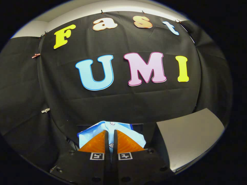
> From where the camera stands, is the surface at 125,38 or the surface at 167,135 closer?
the surface at 167,135
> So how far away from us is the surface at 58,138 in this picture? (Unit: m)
0.643 m
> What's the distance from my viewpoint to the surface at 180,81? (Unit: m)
0.716 m
